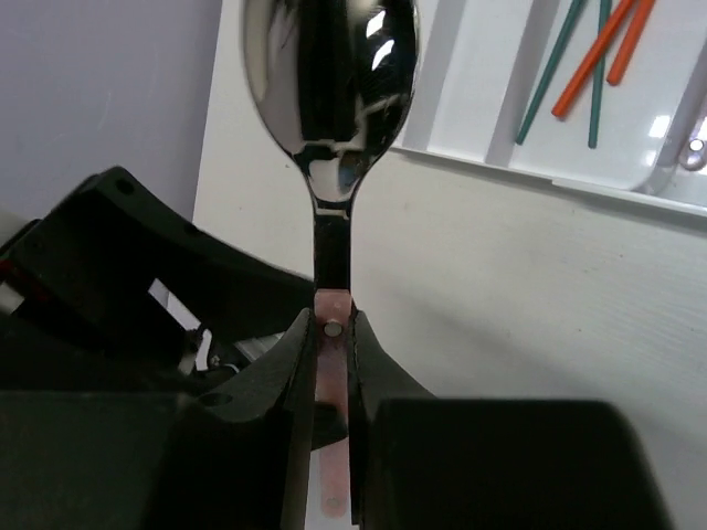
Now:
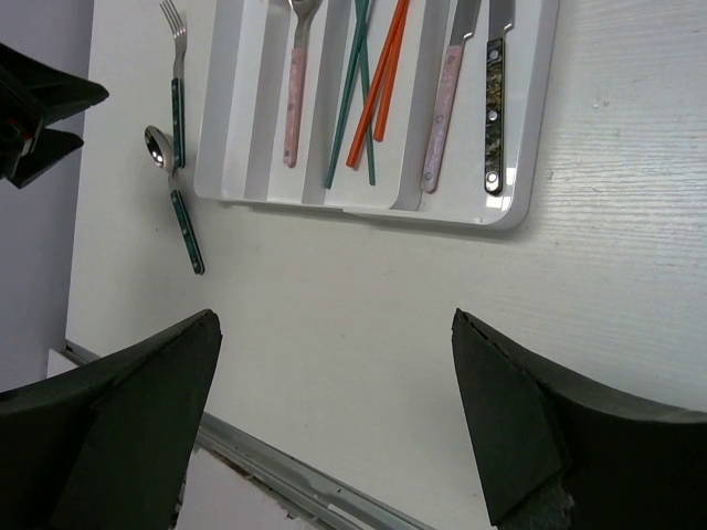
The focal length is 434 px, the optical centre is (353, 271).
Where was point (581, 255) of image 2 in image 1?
out of view
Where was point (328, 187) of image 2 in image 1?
[519, 142]
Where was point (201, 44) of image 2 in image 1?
out of view
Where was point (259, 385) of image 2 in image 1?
hidden
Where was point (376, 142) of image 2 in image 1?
[608, 87]
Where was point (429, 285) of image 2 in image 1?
[656, 298]
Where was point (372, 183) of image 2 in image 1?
[592, 146]
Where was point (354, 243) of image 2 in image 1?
[544, 222]
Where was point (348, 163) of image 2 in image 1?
[555, 112]
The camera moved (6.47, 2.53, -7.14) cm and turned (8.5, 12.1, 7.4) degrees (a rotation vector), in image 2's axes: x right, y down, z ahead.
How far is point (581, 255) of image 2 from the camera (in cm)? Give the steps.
In image 1: out of view, so can't triangulate
Depth by eye ≈ 29.0 cm
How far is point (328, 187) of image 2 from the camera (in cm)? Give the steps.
In image 1: (519, 142)
Lens distortion: small
Without the rotation = (519, 142) rotated by (-8.5, -12.1, -7.4) degrees = (405, 202)
Parallax in x = 405 − 328 = 77 px
Pixels from centre = 405 − 353 = 52 px
Depth = (focal length × move right − pixels from centre × move ahead) / parallax = (434 × 6.47 − 52 × (-7.14)) / 77 = (2807.98 − (-371.28)) / 77 = 3179.26 / 77 = 41.3 cm
